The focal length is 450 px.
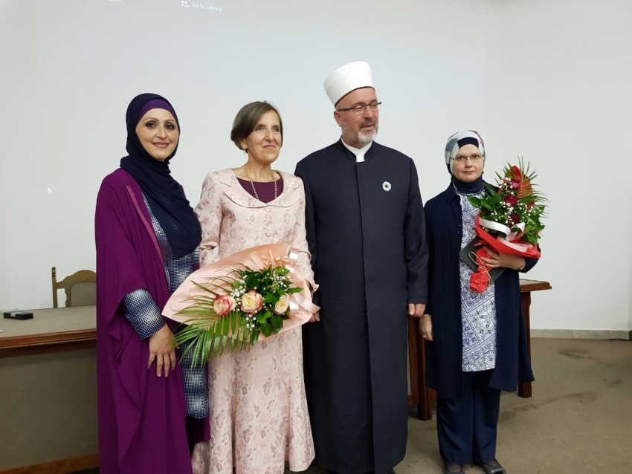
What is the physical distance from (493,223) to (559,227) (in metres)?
3.69

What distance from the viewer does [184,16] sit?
3762 millimetres

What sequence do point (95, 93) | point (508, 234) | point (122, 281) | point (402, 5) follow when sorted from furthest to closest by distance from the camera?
point (402, 5) > point (95, 93) > point (508, 234) > point (122, 281)

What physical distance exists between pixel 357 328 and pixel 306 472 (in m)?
0.89

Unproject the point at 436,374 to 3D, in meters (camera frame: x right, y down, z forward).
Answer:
(0.59, 0.67, 2.20)

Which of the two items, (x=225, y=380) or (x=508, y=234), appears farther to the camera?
(x=508, y=234)

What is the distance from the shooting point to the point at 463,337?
211 centimetres

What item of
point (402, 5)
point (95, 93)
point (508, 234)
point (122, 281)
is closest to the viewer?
point (122, 281)

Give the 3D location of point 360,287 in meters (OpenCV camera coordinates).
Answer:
(0.20, 0.22, 1.96)

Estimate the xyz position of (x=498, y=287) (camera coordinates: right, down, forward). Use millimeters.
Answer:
(857, 236, 2111)

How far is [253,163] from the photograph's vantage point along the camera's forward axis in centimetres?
182

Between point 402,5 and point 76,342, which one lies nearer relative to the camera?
point 76,342

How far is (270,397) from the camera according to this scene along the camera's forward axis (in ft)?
5.70

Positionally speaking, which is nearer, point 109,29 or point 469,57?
point 109,29

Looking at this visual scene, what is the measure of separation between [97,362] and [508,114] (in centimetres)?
508

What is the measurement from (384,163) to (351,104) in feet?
1.01

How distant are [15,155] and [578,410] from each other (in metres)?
4.43

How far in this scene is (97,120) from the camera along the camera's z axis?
3559mm

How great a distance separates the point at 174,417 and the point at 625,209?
526cm

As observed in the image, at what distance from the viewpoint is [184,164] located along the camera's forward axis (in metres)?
3.88

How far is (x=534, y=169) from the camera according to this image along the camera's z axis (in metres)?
5.12

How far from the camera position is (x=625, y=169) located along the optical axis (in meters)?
4.90

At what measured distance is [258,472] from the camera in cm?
170
